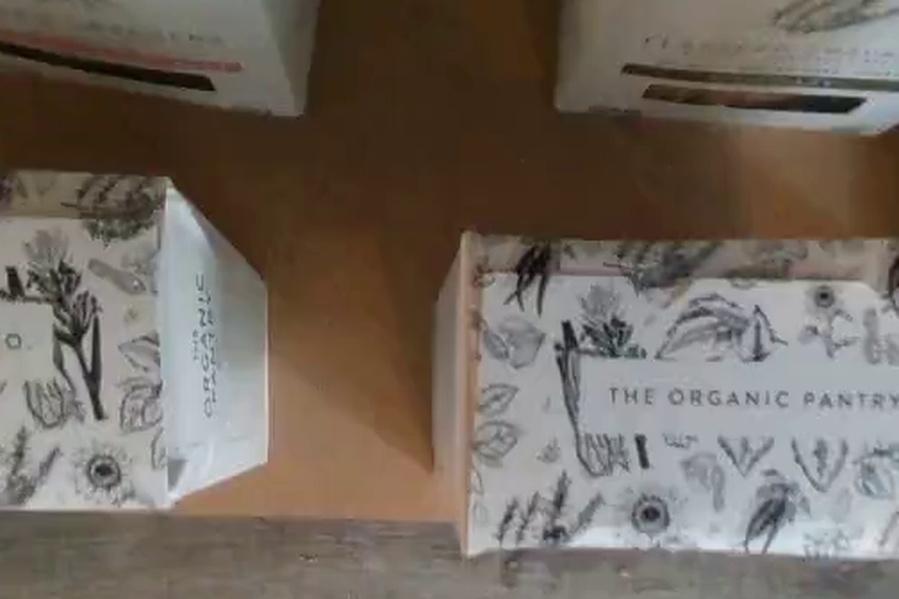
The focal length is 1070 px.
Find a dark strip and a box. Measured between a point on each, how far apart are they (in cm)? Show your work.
Dark strip: pixel (100, 68), depth ~ 34.9 cm
Box: pixel (65, 336), depth ~ 20.1 cm
Difference in the image plane ~ 10.5 cm
Depth difference = 34.9 - 20.1 = 14.8 cm
Total distance = sqrt(difference in the image plane**2 + depth difference**2) = sqrt(10.5**2 + 14.8**2) = 18.1 cm
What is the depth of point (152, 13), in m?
0.288
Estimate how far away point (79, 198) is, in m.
0.203
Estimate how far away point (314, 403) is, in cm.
39.0
